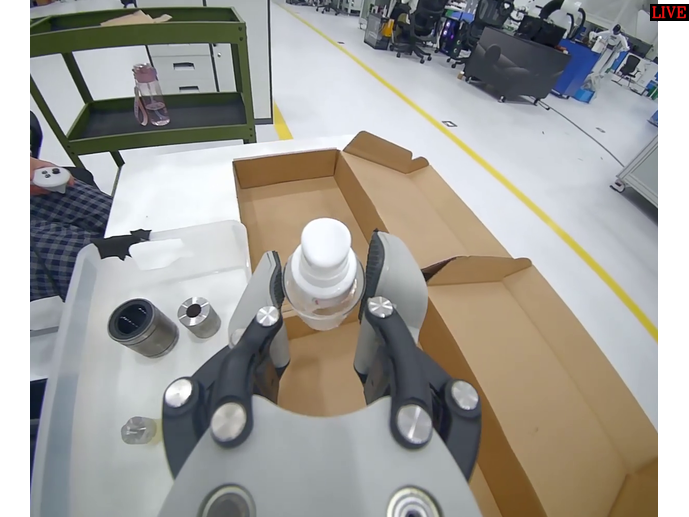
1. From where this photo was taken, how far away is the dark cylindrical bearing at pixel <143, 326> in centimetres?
That's 25.9cm.
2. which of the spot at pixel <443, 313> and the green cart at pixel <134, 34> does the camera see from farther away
The green cart at pixel <134, 34> is further.
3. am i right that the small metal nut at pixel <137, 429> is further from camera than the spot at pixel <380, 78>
nope
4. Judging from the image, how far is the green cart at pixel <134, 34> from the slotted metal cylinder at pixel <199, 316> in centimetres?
Somewhere around 84.7cm.
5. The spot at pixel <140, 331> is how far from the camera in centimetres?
Estimated at 25.5cm.
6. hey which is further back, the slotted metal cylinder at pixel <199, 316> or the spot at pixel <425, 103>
The spot at pixel <425, 103> sits farther back.
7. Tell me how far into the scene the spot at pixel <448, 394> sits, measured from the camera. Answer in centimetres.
It's 7.1cm away.
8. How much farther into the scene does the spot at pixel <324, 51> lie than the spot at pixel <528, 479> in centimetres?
The spot at pixel <324, 51> is farther by 292.9cm.
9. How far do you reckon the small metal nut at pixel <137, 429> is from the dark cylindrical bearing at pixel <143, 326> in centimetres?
That's roughly 10.3cm.
